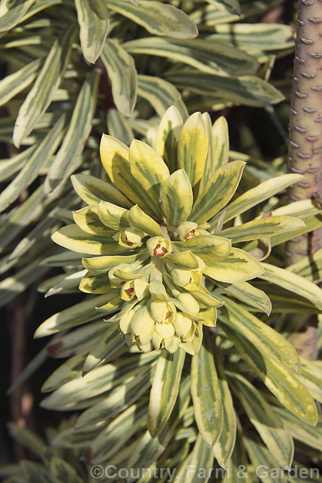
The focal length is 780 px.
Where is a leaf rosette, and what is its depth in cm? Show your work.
Position in the image: (165, 232)
Endpoints: (149, 350), (176, 110)
Span in the image = √((176 − 149)² + (350 − 110)²) = 242 px
True span ≈ 7.6 cm
Distance from the camera = focal length × true span ÷ span in the image = 780 × 7.6 ÷ 242 = 24.5 cm
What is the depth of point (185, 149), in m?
0.251
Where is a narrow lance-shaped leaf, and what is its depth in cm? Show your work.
Position in the image: (198, 55)
Endpoints: (127, 42), (258, 65)
Span in the image = √((258 − 127)² + (65 − 42)²) = 133 px
True span ≈ 5.5 cm
Distance from the camera = focal length × true span ÷ span in the image = 780 × 5.5 ÷ 133 = 32.3 cm
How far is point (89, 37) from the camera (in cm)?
28.9
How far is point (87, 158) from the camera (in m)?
0.365
